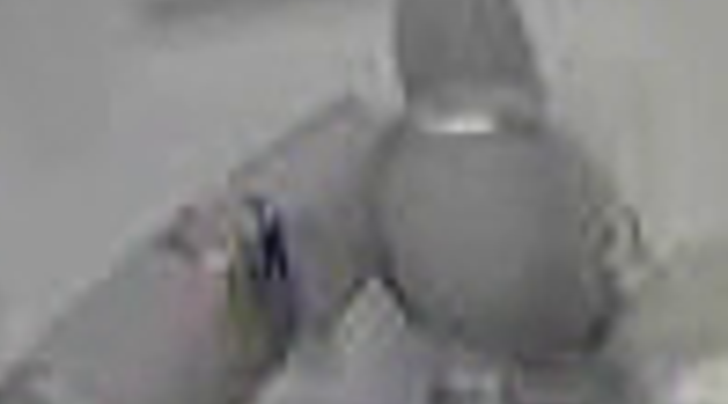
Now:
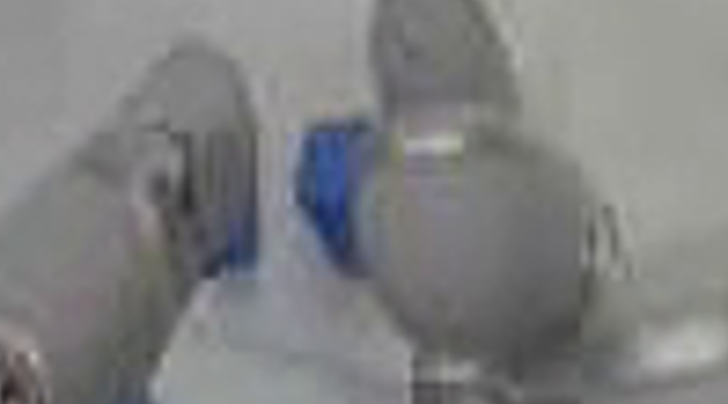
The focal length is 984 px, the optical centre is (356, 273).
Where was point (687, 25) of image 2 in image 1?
out of view
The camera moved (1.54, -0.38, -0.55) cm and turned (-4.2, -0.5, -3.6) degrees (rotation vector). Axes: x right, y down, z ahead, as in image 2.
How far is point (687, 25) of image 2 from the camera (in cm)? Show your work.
Match in image 1: out of view, so can't triangulate
Depth by eye: about 13.5 cm
